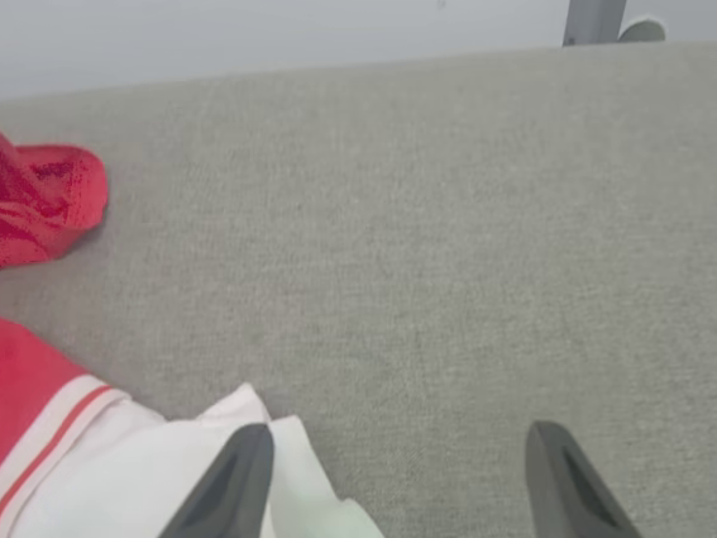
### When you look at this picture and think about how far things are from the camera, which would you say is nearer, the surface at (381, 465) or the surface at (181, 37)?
The surface at (381, 465)

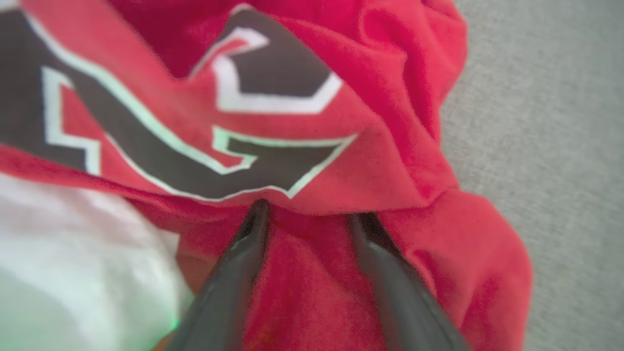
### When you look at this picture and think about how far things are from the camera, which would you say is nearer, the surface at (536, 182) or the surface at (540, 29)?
The surface at (536, 182)

